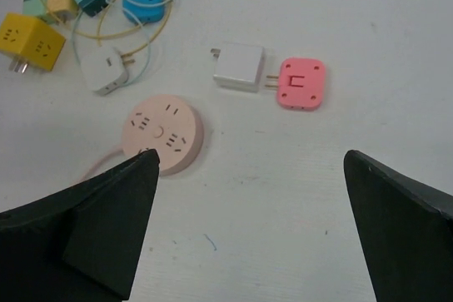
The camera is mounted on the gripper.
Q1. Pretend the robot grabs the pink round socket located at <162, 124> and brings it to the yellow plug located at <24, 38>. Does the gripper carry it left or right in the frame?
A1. left

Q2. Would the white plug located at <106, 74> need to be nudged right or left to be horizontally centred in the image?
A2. right

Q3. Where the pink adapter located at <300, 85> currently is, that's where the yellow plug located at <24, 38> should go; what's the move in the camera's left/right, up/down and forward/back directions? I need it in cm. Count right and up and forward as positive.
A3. (37.5, -7.0, -4.3)

